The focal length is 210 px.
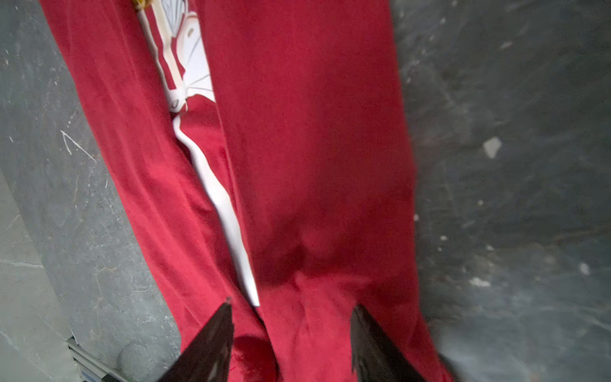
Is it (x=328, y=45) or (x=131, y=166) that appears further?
(x=131, y=166)

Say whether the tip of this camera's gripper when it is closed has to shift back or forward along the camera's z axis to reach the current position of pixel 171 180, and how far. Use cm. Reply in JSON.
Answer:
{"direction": "forward", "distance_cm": 5.3}

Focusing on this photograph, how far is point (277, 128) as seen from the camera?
0.316ft

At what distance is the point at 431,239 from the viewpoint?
85mm

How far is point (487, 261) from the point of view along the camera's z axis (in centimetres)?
7.8

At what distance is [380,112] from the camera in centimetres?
8.1

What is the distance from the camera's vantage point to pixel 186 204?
14.3 cm

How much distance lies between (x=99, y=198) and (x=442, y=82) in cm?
29.4

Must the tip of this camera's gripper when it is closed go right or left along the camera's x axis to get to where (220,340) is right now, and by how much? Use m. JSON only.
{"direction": "left", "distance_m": 0.025}

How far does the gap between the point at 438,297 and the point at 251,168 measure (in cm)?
9.7

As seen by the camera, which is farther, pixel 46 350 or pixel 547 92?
pixel 46 350

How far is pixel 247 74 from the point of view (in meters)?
0.096

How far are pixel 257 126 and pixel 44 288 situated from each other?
0.672 m

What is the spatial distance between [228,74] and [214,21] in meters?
0.021

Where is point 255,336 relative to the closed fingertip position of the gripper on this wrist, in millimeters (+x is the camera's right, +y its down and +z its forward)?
(-24, 40, 48)

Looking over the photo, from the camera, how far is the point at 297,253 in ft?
0.356

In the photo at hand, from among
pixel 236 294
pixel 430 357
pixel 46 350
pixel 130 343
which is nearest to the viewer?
pixel 430 357

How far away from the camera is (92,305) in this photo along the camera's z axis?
1.088ft

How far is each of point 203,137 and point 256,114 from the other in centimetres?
4.2

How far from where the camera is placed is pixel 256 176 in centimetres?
10.6

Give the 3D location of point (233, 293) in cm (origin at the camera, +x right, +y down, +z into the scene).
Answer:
(-3.9, 6.3, 14.1)

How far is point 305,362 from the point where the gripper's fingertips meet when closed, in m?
0.054

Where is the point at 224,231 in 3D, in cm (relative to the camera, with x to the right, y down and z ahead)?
(-4.4, 2.4, 13.9)

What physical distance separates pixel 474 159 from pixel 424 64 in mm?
34

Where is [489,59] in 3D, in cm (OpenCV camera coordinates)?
(6.0, -3.8, 6.6)

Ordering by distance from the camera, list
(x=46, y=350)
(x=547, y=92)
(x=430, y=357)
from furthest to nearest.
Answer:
(x=46, y=350)
(x=430, y=357)
(x=547, y=92)

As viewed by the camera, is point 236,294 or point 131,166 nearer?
point 236,294
